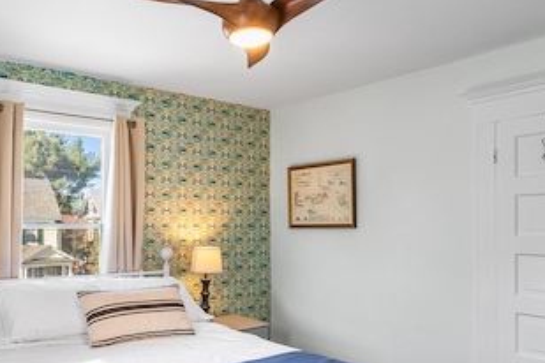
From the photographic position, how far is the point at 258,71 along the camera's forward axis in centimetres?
367

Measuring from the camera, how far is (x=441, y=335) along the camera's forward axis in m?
3.65

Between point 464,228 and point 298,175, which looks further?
point 298,175

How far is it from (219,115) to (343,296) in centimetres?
187

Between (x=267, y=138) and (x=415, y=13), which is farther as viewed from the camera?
(x=267, y=138)

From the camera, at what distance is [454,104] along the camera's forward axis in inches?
146

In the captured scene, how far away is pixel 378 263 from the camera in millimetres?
4009

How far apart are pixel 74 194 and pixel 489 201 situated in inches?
111

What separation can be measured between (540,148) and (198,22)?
2.16 m

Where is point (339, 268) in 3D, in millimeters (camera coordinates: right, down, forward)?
(525, 733, 4241)

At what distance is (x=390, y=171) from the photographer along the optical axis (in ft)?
13.1

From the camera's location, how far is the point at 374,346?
157 inches

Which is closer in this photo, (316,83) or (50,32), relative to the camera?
(50,32)

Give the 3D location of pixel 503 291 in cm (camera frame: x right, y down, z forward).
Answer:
(142, 71, 341)

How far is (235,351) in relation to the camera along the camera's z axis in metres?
2.59

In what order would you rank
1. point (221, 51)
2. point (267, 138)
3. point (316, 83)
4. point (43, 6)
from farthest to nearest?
point (267, 138) > point (316, 83) > point (221, 51) > point (43, 6)

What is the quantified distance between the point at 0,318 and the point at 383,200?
2.82 m

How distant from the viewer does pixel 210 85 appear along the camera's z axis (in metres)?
3.96

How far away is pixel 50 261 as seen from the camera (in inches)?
131

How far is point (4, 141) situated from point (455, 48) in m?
2.91

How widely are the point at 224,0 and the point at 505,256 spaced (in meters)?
2.33

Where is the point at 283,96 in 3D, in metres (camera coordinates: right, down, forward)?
(0.05, -0.70, 4.37)

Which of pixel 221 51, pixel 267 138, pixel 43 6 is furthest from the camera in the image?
pixel 267 138
